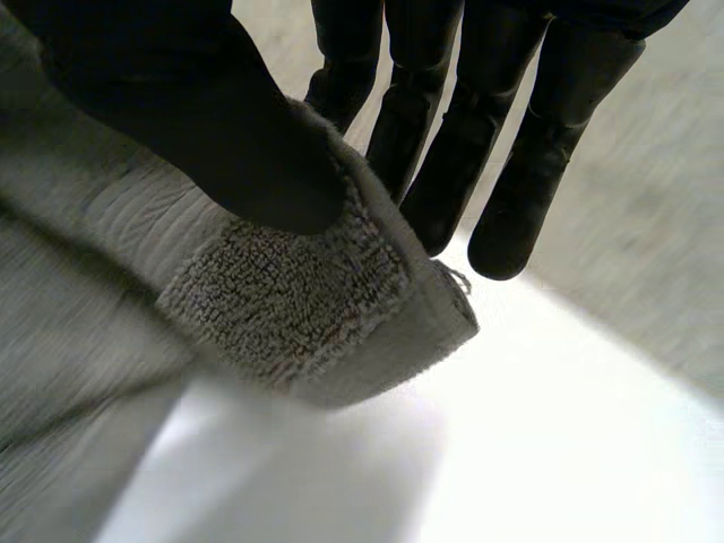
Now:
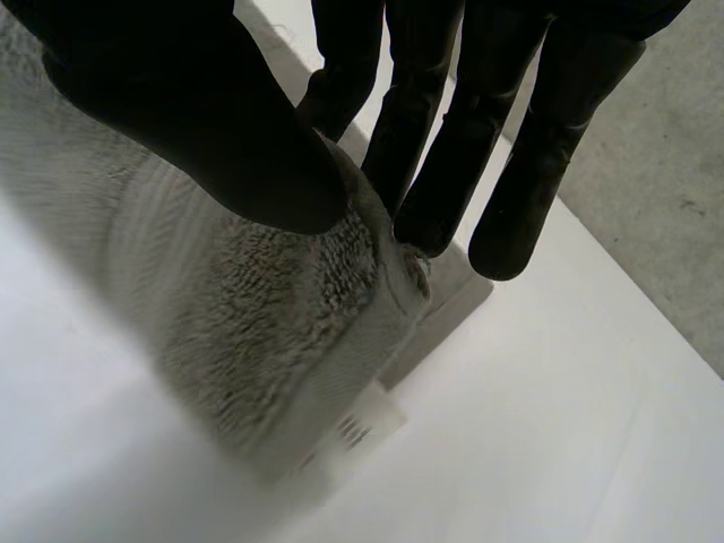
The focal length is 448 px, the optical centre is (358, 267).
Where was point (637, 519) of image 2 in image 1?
out of view
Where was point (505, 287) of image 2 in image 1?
[495, 360]
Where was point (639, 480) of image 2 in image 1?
out of view
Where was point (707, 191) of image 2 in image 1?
[643, 228]
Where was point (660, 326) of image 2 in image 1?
[647, 367]
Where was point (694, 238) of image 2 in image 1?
[646, 273]
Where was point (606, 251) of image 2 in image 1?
[570, 305]
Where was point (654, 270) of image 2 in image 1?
[621, 313]
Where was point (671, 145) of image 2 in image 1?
[597, 193]
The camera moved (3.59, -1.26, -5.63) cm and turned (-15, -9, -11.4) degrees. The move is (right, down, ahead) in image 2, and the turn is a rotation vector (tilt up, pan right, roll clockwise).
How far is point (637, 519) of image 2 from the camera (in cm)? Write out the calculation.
Match in image 1: out of view, so can't triangulate
Depth by eye ~ 40.5 cm
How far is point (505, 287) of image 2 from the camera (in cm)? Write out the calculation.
Match in image 1: (495, 360)
Lens distortion: small
Without the rotation = (495, 360) rotated by (15, 9, 11.4) degrees = (561, 277)
Disparity in x = 561 - 505 = 56 px
Pixels from centre = 561 - 358 = 203 px
Depth = (focal length * move right - pixels from centre * move ahead) / disparity = (448 * 3.59 - 203 * (-5.63)) / 56 = (1608.32 - (-1142.89)) / 56 = 2751.21 / 56 = 49.1 cm
